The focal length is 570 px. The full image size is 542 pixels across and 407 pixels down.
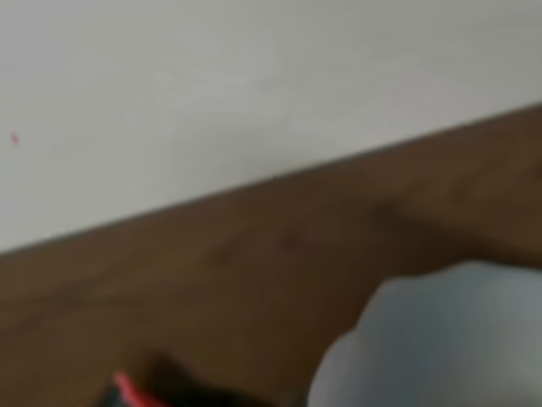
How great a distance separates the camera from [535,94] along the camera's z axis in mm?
690

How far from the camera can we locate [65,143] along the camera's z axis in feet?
2.173

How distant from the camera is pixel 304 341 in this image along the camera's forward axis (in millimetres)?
587

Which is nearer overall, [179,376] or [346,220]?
[179,376]

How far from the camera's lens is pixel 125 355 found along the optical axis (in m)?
0.635

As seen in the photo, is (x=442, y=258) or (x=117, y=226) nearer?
(x=442, y=258)

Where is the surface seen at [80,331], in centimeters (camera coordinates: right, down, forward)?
(-21.6, 14.7, 67.1)

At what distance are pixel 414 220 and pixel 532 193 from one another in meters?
0.138

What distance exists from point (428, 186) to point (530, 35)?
0.685ft

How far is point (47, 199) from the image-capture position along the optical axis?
723 millimetres

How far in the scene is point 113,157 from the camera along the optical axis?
687mm

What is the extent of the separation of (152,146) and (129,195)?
0.090 m

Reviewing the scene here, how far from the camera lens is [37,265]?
0.751m

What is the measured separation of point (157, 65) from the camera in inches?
23.60

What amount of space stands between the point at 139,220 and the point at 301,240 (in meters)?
0.223

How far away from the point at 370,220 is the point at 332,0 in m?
0.246

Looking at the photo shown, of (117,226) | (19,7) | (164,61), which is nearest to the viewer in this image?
(19,7)

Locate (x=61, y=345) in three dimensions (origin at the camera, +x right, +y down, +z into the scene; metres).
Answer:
(-0.236, 0.162, 0.666)

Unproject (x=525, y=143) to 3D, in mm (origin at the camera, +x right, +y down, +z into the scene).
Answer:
(312, -74, 663)

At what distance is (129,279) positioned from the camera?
69.8cm

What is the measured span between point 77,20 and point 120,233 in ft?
0.936

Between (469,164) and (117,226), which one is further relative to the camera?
(117,226)

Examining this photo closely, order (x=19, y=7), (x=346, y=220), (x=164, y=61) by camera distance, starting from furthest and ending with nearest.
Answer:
(x=346, y=220)
(x=164, y=61)
(x=19, y=7)
